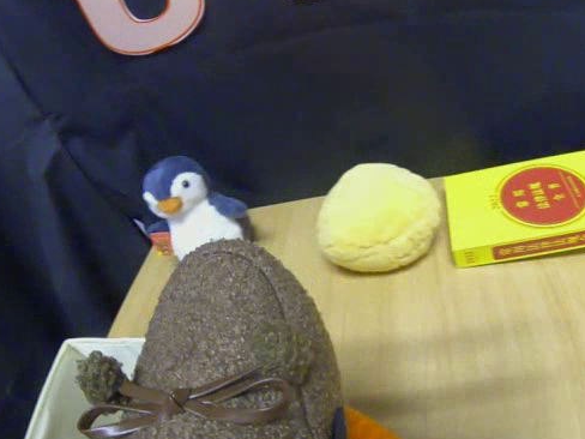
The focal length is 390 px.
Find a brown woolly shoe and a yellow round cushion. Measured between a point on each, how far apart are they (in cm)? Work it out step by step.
Brown woolly shoe: pixel (222, 370), depth ≈ 12.6 cm
Yellow round cushion: pixel (379, 216), depth ≈ 47.7 cm
Offset across the image ≈ 14.0 cm
Depth offset = 47.7 − 12.6 = 35.1 cm
Straight-line distance = √(offset across the image² + depth offset²) = √(14.0² + 35.1²) = 37.8 cm
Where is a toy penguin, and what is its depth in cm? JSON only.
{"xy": [188, 206], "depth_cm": 54.5}
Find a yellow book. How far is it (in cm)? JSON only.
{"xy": [540, 206], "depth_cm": 47.2}
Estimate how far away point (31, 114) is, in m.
0.702
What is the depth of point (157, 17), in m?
0.550
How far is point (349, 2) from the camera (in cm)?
49.6
